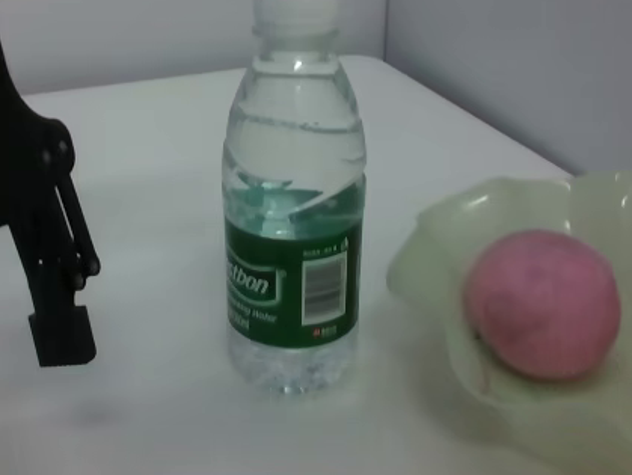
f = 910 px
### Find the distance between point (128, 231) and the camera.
The distance from the camera to point (128, 231) is 53.2 centimeters.

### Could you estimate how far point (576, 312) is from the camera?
Point (576, 312) appears at a camera distance of 38.9 centimeters.

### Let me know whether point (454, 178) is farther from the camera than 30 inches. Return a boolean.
false

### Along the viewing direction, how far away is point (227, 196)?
Point (227, 196) has a depth from the camera of 37.2 centimeters.

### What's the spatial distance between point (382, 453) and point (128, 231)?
Going straight from point (382, 453) to point (128, 231) covers 22.8 centimeters.

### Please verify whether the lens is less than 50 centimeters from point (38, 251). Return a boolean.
true

